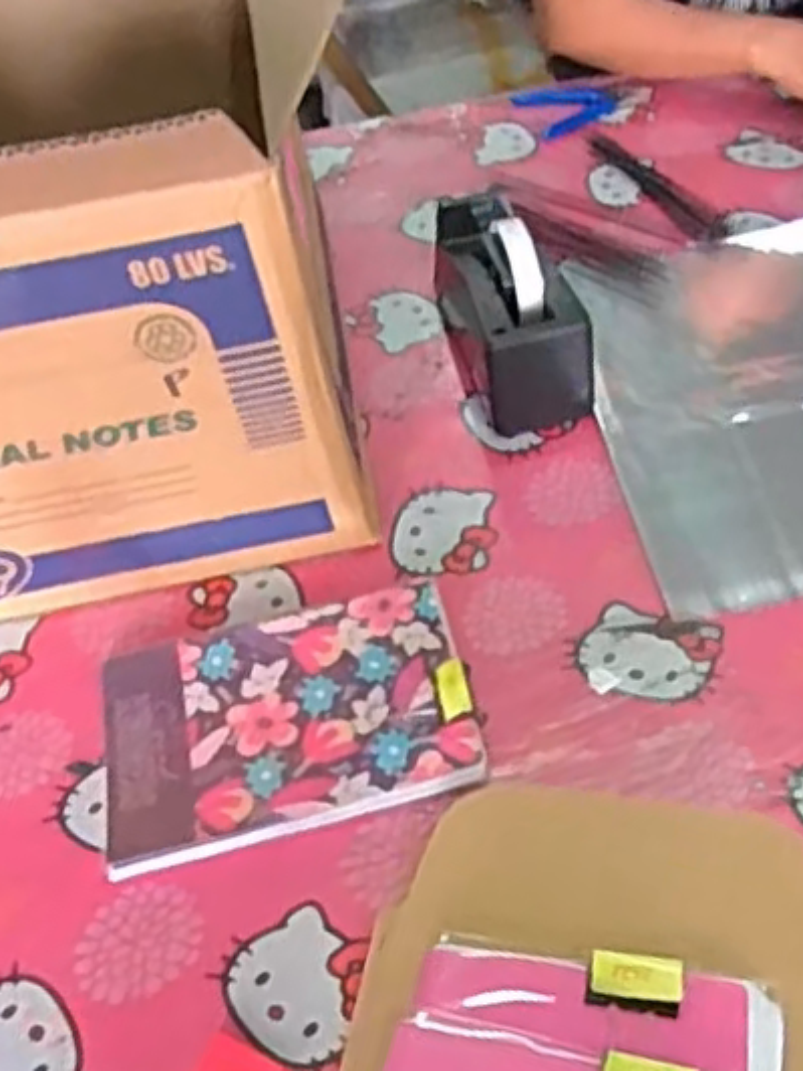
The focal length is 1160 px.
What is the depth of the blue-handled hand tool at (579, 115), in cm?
120.4
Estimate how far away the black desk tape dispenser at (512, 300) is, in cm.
86.9
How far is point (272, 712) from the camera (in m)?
0.684
